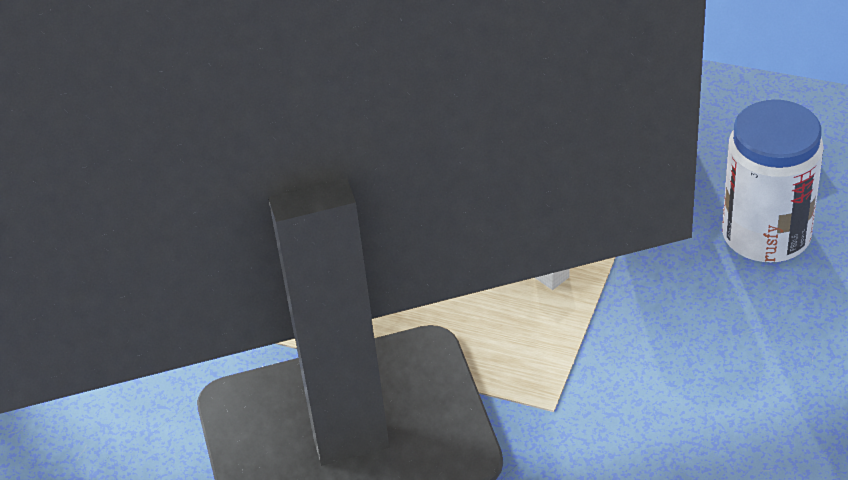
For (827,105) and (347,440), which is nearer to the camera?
(347,440)

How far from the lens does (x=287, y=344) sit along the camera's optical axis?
4.725 ft

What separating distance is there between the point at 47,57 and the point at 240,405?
0.43 metres

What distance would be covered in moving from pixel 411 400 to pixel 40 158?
41.2 cm

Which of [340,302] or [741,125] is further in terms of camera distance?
[741,125]

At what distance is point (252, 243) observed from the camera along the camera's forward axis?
1.19 metres

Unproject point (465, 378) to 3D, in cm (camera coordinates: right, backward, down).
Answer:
(3.3, -138.8, 11.2)

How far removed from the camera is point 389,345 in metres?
1.42

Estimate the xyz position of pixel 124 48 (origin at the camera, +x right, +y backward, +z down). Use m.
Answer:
(-0.182, -1.046, -0.116)

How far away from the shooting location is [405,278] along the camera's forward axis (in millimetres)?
1256

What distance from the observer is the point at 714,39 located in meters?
2.93

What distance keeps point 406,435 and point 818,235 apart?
41.1 cm

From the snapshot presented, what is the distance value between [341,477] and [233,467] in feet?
0.28

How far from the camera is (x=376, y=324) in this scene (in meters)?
1.45

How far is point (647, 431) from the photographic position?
1.35m

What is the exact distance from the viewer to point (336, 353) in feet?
4.11

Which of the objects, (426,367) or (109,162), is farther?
(426,367)
